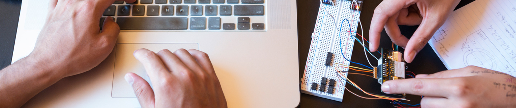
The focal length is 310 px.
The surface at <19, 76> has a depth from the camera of 33.3 centimetres.
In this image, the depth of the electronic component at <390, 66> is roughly 37.8 centimetres.
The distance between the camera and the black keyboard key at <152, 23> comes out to 39.2 centimetres.
